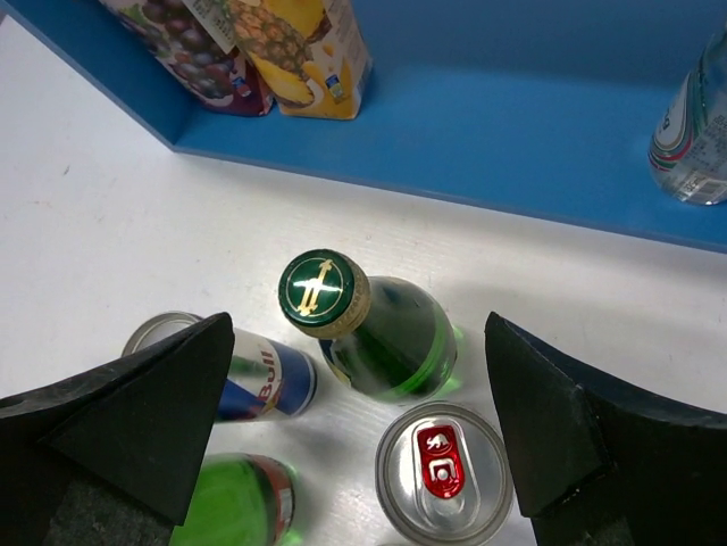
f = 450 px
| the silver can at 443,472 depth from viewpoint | 16 cm |
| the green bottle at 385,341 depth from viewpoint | 18 cm |
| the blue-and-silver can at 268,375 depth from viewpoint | 25 cm |
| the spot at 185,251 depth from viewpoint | 38 cm |
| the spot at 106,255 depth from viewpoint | 40 cm |
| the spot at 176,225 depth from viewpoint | 39 cm |
